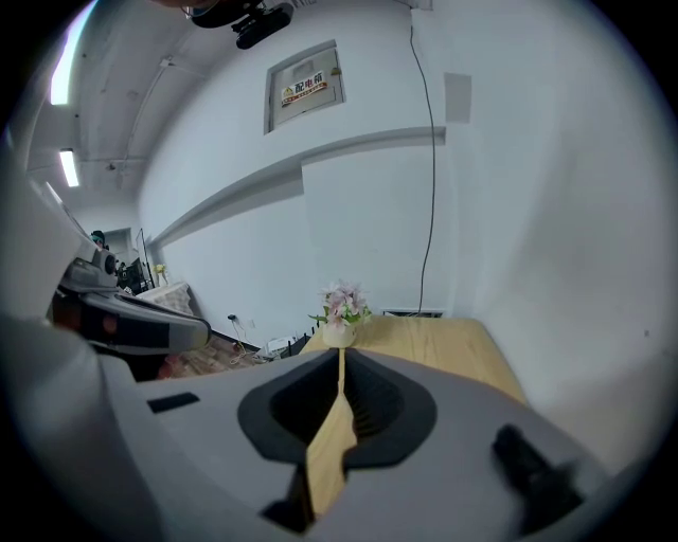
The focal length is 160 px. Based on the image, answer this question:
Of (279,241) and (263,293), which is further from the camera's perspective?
(263,293)

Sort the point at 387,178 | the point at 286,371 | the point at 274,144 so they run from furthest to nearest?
1. the point at 274,144
2. the point at 387,178
3. the point at 286,371

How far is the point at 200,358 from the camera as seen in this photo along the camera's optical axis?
1.393 m

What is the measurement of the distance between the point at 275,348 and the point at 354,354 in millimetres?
1100

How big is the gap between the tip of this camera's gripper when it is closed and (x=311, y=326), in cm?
108.5

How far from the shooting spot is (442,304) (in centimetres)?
66.2

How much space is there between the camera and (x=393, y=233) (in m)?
0.658

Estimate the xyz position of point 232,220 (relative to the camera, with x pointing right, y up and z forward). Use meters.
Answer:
(-0.864, 0.400, 1.113)

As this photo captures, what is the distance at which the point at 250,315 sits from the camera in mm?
1353

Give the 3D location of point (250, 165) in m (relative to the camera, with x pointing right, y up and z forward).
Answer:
(-0.512, 0.599, 0.747)

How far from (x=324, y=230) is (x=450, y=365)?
72.2 centimetres

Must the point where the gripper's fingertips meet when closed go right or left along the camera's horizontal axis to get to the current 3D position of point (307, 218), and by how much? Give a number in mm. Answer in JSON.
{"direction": "left", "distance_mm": 156}

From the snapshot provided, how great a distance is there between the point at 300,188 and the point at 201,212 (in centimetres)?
121.2

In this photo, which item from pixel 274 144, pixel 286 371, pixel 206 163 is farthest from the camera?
pixel 206 163

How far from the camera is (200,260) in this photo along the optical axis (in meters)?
1.455

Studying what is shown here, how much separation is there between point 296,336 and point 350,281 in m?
0.743

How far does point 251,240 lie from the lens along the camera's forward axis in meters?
1.090

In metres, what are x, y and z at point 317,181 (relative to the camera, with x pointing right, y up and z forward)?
(-0.109, 0.426, 0.704)

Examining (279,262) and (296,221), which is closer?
(296,221)

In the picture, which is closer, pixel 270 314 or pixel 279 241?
pixel 279 241

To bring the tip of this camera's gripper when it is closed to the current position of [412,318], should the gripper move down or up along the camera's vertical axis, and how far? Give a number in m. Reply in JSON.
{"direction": "down", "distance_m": 0.137}

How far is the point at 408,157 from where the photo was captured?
0.548 meters

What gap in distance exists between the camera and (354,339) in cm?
48.5

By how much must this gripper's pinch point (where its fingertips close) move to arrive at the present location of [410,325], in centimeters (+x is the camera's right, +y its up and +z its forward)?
(26.5, -15.0, 43.5)

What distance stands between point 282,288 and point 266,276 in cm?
16.1

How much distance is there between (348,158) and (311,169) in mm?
185

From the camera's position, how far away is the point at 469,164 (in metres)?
0.444
